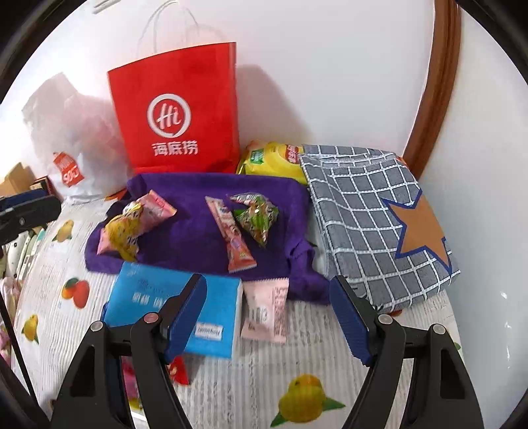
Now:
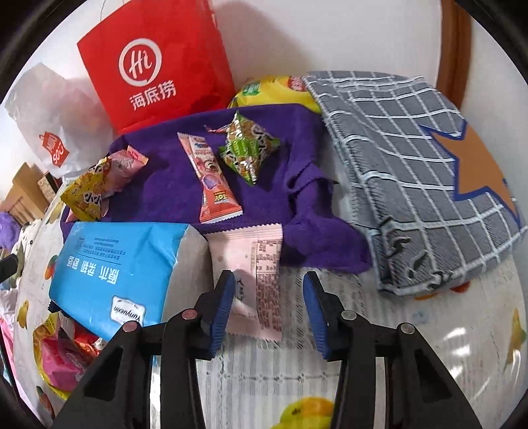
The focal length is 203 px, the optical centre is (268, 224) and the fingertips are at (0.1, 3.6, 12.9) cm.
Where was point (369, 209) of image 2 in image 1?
[335, 270]
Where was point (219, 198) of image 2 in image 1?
[242, 255]
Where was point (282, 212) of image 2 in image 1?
[283, 267]
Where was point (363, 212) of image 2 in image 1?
[332, 271]
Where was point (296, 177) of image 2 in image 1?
[295, 248]
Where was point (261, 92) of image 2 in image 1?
[264, 161]
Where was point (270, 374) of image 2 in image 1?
[280, 362]
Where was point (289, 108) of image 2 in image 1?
[286, 182]
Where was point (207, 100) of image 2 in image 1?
[222, 164]
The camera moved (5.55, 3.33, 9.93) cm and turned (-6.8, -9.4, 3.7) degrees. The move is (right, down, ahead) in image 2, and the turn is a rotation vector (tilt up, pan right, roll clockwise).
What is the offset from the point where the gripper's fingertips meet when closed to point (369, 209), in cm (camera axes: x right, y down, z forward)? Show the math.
Match in image 1: (335, 270)
Lens distortion: too large to triangulate
Depth ≈ 14.3 cm
Right of the camera ≈ 7.8 cm
Down from the camera ≈ -1.2 cm
Offset = (right, down, depth) - fingertips = (7.8, -1.2, 14.3) - (0.1, 3.6, 12.9) = (7.7, -4.8, 1.4) cm
Between the fingers? no
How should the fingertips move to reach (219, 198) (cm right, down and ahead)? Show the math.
Match in image 1: (242, 255)
Lens distortion: small
With the camera's turn undone = (242, 255) rotated by (6.8, 9.4, -3.7) degrees = (277, 231)
Shift in x = 277 - 219 = 58 px
Pixels from centre = 277 - 268 = 9 px
Depth = (focal length * move right - pixels from centre * move ahead) / shift = (203 * 5.55 - 9 * 9.93) / 58 = (1126.65 - 89.37) / 58 = 1037.28 / 58 = 17.9 cm
Right of the camera ≈ -4.5 cm
Down from the camera ≈ -2.3 cm
Offset = (right, down, depth) - fingertips = (-4.5, -2.3, 17.9) - (0.1, 3.6, 12.9) = (-4.6, -5.9, 5.0) cm
Between the fingers? no
